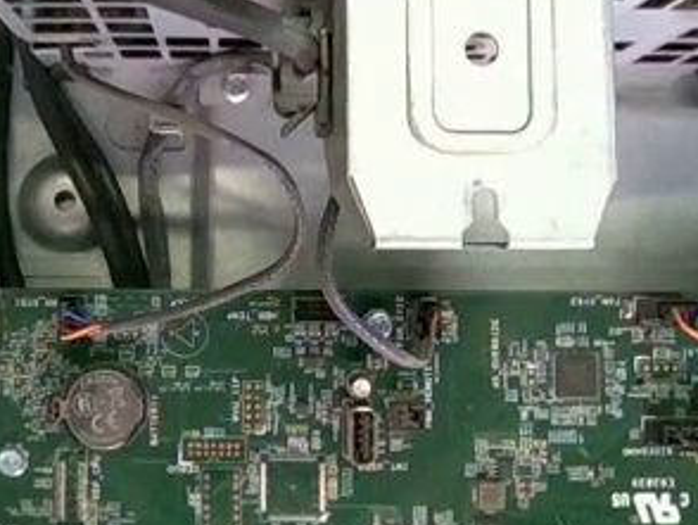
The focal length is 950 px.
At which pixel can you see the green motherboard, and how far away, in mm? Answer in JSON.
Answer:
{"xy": [433, 462], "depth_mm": 250}

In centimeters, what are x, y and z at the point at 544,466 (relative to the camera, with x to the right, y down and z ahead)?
(5.0, 5.2, 25.4)

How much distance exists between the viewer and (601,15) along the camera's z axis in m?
0.173

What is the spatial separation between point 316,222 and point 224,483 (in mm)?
74

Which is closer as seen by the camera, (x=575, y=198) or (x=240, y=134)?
(x=575, y=198)

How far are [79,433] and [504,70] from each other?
0.138 meters

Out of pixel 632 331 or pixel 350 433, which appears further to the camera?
pixel 632 331

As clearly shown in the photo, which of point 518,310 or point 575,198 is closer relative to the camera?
point 575,198

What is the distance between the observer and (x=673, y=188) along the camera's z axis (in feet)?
0.896

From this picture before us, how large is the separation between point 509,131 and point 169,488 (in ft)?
0.431

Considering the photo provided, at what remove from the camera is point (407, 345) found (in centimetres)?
24.9

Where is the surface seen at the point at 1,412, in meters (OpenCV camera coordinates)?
(-0.090, 0.039, 0.237)

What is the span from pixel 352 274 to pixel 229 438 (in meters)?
0.054

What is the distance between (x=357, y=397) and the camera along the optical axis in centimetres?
23.8

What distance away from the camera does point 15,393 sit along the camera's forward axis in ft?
0.778

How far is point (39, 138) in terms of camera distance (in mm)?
254

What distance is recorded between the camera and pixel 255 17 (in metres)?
0.161

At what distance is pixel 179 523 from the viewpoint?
0.794ft
